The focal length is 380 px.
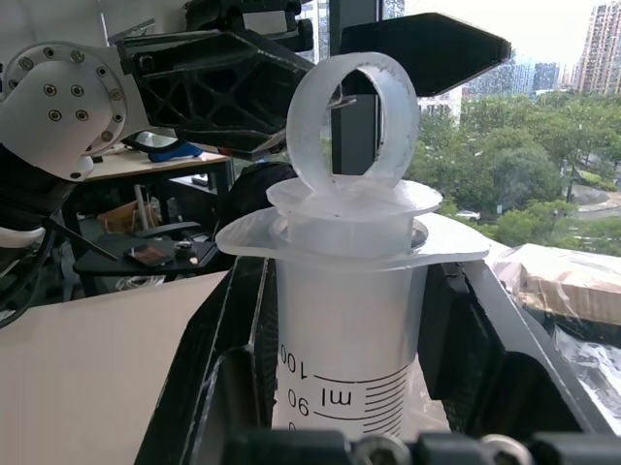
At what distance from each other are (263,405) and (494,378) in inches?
1.52

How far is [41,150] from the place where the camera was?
185 millimetres

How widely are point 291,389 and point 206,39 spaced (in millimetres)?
108

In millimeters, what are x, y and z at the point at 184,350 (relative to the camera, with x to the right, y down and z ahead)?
(-19, 19, 61)

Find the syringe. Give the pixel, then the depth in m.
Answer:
(343, 330), 0.078 m

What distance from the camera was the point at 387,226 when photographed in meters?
0.070

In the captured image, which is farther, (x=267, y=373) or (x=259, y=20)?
(x=259, y=20)

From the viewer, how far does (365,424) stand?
85 mm

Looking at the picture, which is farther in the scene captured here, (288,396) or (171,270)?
(171,270)

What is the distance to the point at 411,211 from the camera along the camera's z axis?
69mm

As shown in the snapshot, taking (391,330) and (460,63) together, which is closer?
(391,330)

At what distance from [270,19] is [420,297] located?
0.123m

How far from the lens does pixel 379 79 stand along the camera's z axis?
2.68 inches

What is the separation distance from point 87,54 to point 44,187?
7.2 cm

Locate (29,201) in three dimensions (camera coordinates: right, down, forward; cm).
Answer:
(-14.5, -1.6, 19.8)

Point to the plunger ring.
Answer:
(350, 120)

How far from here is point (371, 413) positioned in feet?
0.279

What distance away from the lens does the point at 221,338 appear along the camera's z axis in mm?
62

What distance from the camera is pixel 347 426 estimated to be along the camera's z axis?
85mm
